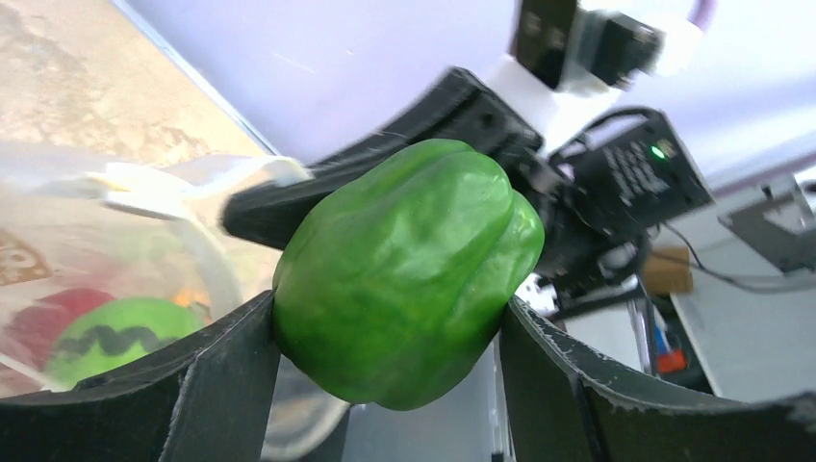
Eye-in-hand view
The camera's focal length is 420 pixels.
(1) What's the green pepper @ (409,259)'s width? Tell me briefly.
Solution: The true width of the green pepper @ (409,259) is 2.8 inches.
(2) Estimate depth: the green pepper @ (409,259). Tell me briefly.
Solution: The depth of the green pepper @ (409,259) is 4.6 inches.
